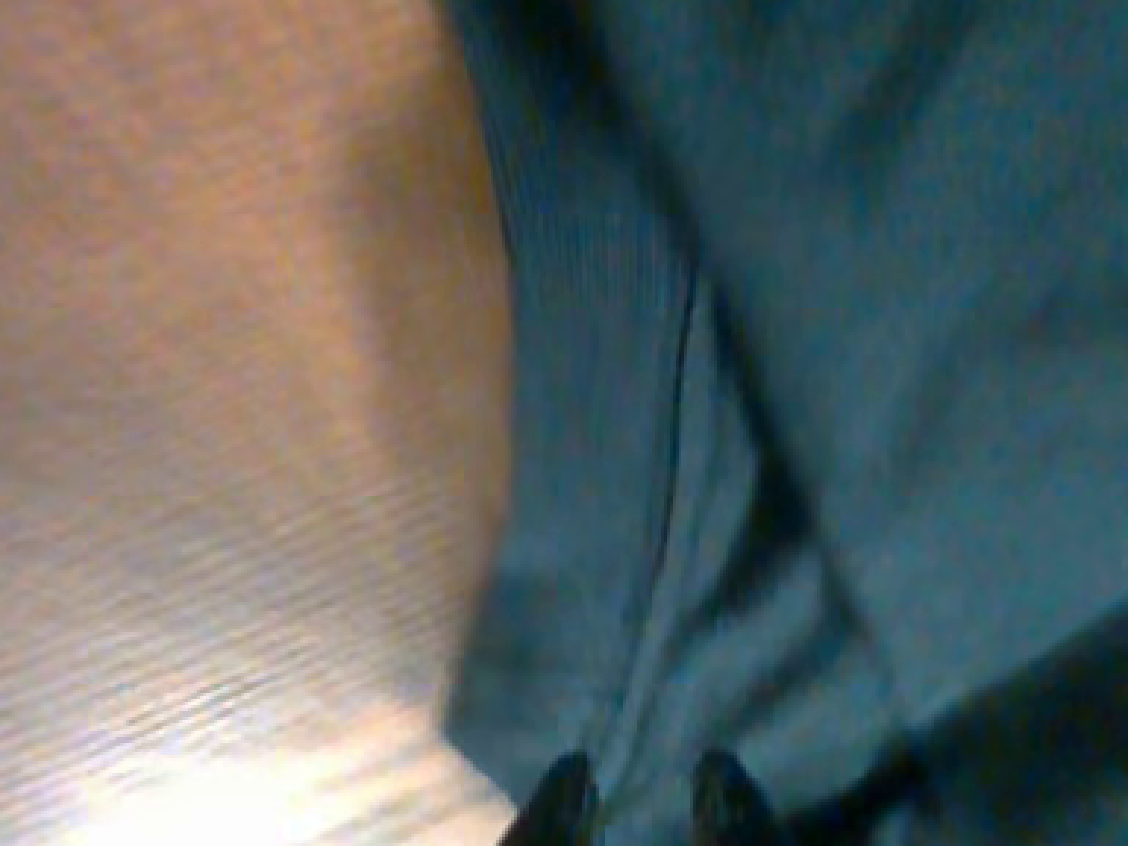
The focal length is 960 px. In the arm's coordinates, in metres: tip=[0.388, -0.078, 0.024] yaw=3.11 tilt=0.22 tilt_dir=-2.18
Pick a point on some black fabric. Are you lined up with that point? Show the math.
Black fabric: pixel (1053, 239)
Where the gripper would land: (617, 654)
Offset right in the image ≈ 0.053 m
Offset up in the image ≈ 0.054 m
Image right, in the arm's axes = (cos(yaw), sin(yaw)) = (cos(3.11), sin(3.11)) = (-1.000, 0.032)
Image up, in the arm's axes = (-sin(yaw), cos(yaw)) = (-0.032, -1.000)
Move = offset right × image right + offset up × image up = 0.053 × (-1.000, 0.032) + 0.054 × (-0.032, -1.000) = (-0.055, -0.052) m
Target = tip + move = (0.388, -0.078) + (-0.055, -0.052) = (0.333, -0.130) m
Length of the move = √((-0.055)² + (-0.052)²) = 0.076 m
Lined up (within 0.02 m)? 0.076 ≥ 0.02, so no
